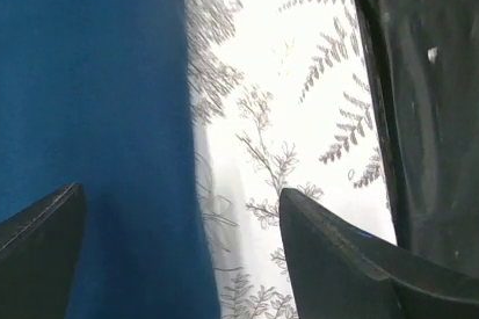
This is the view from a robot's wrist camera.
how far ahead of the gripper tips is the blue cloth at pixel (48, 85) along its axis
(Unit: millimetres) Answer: 41 mm
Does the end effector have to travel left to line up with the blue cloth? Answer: Yes
